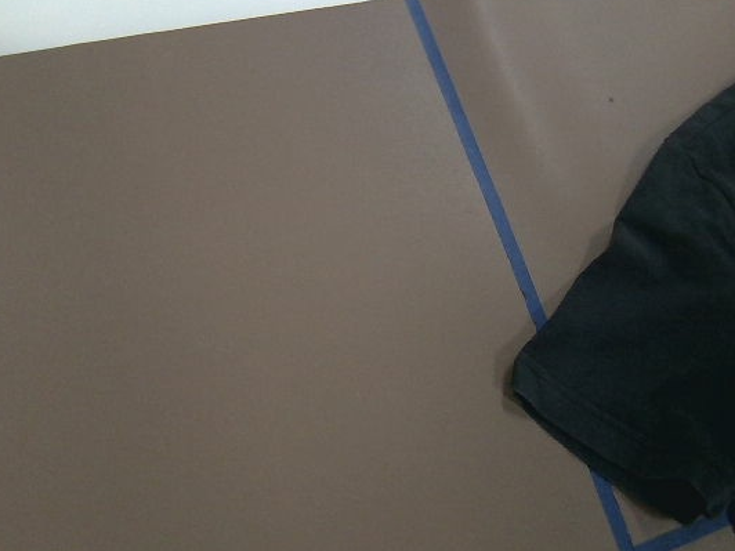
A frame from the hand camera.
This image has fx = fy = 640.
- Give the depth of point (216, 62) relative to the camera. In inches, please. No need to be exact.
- around 17 in
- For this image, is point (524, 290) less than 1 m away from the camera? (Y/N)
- Y
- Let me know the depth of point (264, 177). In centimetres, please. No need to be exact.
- around 41 cm
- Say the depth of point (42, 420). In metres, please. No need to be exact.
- around 0.35 m
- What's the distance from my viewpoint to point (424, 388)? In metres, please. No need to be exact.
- around 0.38 m
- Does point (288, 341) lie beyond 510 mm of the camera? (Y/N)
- N
